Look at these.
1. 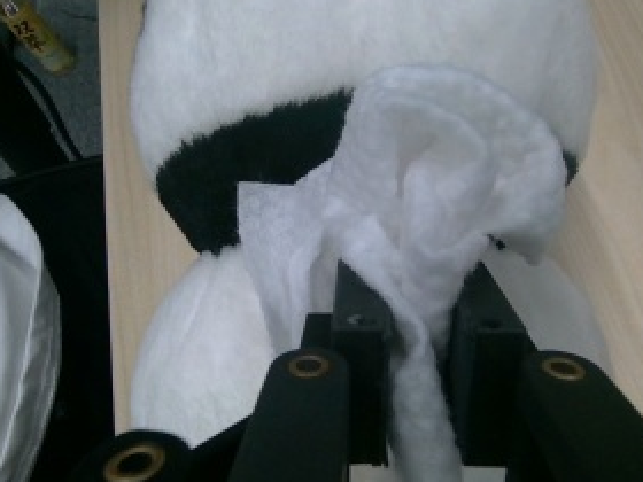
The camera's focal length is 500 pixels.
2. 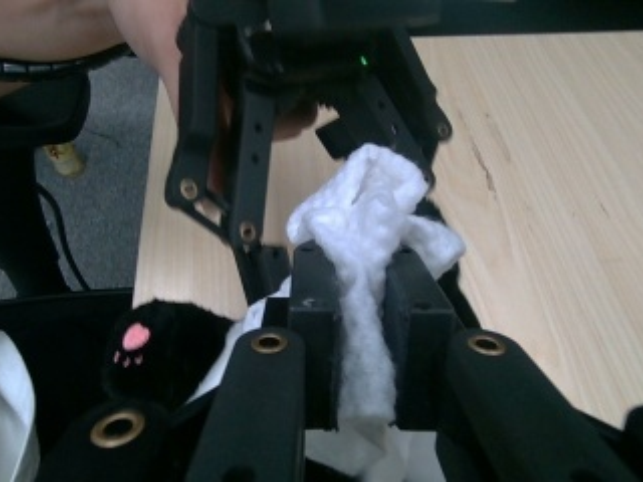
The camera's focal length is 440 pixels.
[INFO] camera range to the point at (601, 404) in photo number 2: 25.5 cm
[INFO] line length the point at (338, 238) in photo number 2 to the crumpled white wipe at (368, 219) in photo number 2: 0.7 cm
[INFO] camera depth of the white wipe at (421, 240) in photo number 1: 8.4 cm
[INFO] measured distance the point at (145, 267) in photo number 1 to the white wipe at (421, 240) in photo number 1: 18.3 cm
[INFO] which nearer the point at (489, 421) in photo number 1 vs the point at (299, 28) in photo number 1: The point at (489, 421) in photo number 1
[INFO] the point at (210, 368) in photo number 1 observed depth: 11.4 cm
